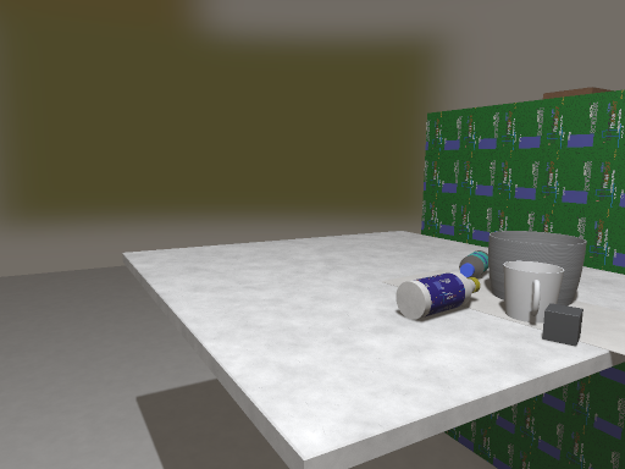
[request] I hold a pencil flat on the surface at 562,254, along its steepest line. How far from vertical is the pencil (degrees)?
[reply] 1°
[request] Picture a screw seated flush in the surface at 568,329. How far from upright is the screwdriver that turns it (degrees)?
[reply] 90°
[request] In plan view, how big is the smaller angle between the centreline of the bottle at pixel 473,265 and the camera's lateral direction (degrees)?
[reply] 57°
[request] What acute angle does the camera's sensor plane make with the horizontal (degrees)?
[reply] 81°
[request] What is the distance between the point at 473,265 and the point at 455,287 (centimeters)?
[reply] 26.4cm
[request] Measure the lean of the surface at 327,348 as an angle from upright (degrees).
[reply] 90°
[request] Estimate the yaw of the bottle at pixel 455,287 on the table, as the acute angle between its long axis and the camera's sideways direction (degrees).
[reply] 37°
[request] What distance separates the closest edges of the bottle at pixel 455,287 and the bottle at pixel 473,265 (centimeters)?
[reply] 14.0cm
